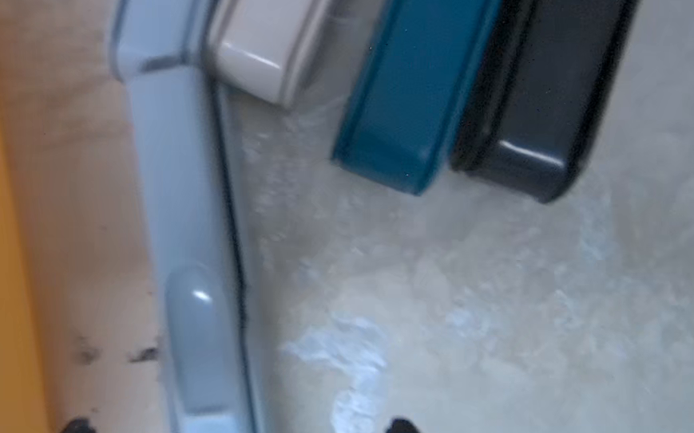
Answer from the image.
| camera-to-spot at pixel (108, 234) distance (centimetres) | 16 |
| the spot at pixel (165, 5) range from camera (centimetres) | 13 |
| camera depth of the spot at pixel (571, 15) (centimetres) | 14 |
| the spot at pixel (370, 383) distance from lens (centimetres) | 17 |
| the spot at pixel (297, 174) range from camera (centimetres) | 17 |
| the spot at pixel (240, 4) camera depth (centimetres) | 14 |
